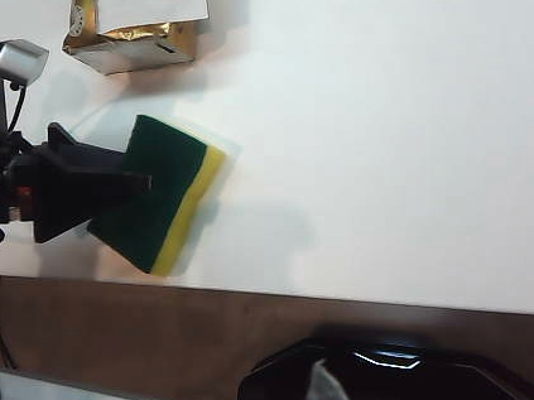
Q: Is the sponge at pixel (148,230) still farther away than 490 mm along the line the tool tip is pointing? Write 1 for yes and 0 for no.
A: 0
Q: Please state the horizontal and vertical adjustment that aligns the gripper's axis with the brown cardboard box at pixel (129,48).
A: left: 62 mm and down: 82 mm
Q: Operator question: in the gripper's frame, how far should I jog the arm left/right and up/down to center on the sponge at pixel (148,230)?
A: left: 42 mm and down: 184 mm
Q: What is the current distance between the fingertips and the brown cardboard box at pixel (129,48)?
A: 374 mm
